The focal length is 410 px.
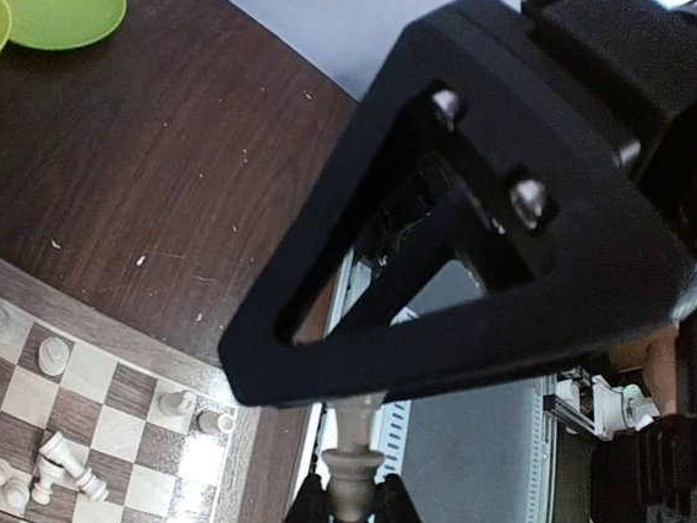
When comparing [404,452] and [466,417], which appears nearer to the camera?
[404,452]

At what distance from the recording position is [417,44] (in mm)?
65

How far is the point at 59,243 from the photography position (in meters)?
0.249

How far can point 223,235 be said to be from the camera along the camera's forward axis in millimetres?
350

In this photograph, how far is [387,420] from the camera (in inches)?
15.96

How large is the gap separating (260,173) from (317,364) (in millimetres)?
359

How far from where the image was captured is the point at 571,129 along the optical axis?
0.163 ft

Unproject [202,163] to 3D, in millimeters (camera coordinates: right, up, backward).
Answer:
(-134, 91, -358)

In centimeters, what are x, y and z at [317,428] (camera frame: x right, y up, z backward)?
(-2.8, -15.0, -35.0)

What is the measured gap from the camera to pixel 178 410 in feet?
0.812

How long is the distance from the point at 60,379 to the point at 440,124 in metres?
0.254

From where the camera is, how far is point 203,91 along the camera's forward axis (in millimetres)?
383

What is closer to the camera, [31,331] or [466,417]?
[31,331]

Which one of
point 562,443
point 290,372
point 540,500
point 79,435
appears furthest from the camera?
point 562,443

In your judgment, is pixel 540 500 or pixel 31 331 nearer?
pixel 31 331

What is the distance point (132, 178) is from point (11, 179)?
102 mm

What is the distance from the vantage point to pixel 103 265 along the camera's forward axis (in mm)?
268

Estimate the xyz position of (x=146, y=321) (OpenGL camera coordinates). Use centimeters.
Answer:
(-15.0, -4.3, -27.9)

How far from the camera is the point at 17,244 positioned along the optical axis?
22.6 centimetres

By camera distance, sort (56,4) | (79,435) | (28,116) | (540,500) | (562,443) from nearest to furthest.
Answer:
(79,435), (28,116), (56,4), (540,500), (562,443)

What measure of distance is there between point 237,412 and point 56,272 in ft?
0.544

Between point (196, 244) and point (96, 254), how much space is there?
3.41 inches

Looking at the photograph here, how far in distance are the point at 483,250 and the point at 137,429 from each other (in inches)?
9.21
